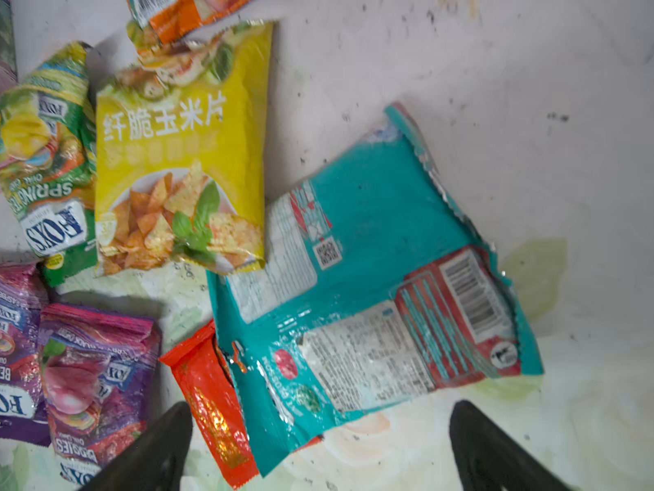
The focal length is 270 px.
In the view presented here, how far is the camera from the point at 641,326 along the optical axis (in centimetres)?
12.5

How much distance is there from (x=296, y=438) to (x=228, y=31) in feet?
0.749

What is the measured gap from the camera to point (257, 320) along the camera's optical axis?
0.154 m

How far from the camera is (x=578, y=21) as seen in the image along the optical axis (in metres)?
0.128

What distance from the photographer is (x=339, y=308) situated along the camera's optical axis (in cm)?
13.5

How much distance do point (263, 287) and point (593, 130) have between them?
6.79 inches

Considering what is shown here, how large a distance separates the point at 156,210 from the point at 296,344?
11.2 centimetres

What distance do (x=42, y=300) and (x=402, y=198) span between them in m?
0.315

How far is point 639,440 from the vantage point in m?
0.126

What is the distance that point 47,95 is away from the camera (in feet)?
0.645

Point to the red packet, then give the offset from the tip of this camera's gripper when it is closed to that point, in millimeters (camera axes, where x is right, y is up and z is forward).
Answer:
(214, 394), offset (-76, -40, 89)

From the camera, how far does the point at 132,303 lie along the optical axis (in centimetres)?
22.4

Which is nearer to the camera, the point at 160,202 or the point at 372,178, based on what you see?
the point at 372,178

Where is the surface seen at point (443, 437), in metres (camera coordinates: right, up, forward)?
(0.065, -0.101, 0.152)

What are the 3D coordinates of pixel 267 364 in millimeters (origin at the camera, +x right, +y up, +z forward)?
(-34, -64, 155)

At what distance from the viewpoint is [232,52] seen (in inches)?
6.09

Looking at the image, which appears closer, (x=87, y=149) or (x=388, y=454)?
(x=388, y=454)

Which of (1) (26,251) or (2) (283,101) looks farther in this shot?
(1) (26,251)
